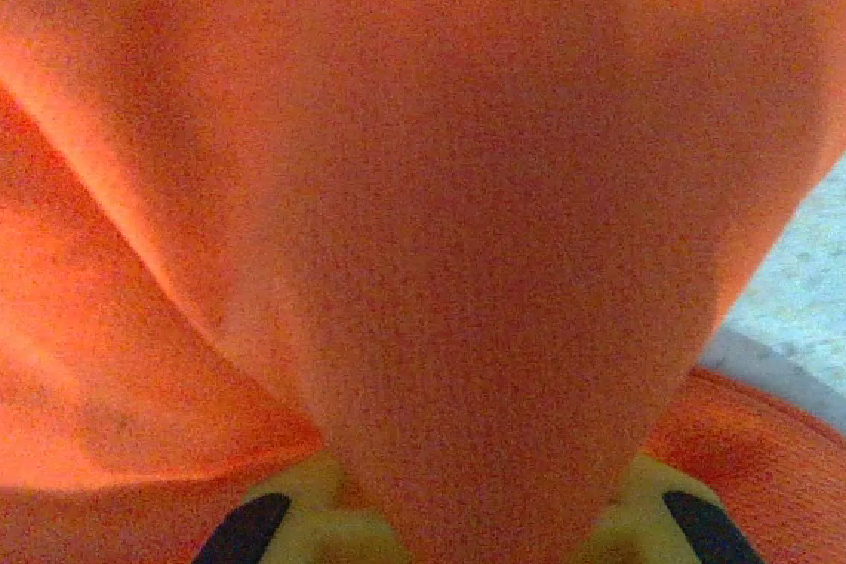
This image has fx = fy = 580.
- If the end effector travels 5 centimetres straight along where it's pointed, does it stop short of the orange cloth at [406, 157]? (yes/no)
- No
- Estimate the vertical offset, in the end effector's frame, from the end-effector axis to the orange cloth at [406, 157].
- Up 3.8 centimetres
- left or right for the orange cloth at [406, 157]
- Left
